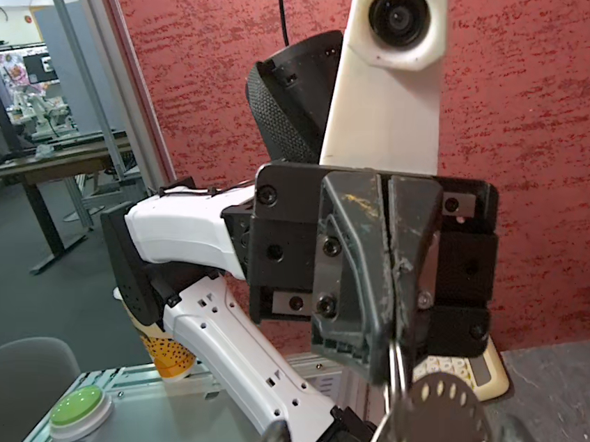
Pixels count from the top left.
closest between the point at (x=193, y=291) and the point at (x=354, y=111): The point at (x=354, y=111).
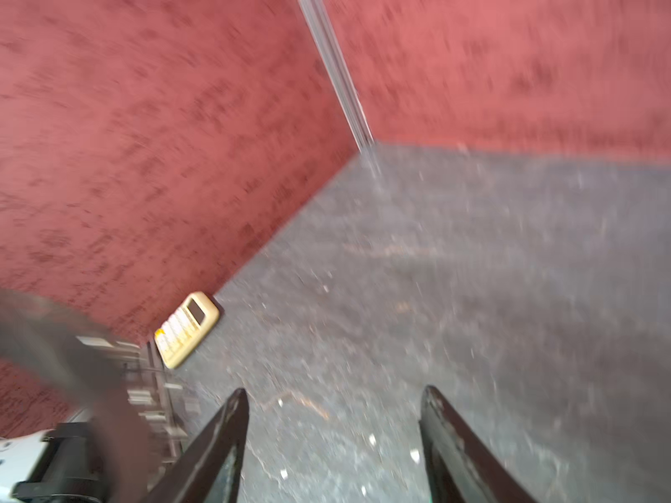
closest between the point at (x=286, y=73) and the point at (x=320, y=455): The point at (x=320, y=455).
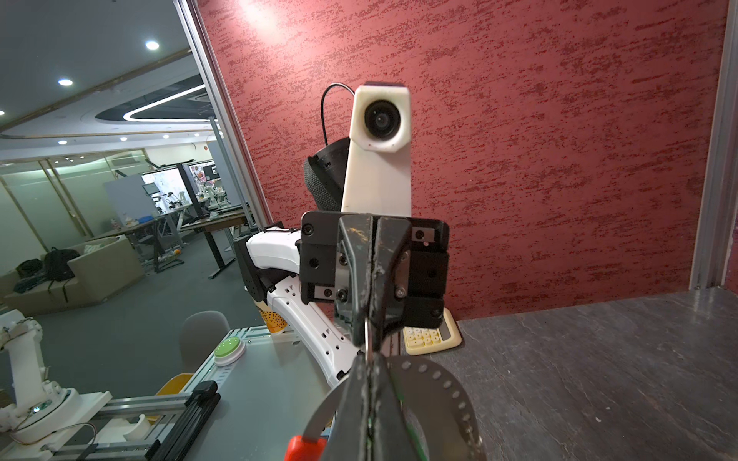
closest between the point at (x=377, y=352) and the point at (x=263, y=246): The point at (x=377, y=352).
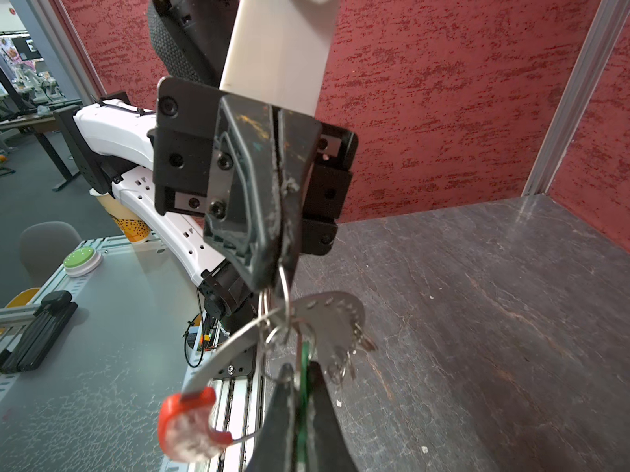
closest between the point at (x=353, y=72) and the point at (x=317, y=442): The point at (x=317, y=442).
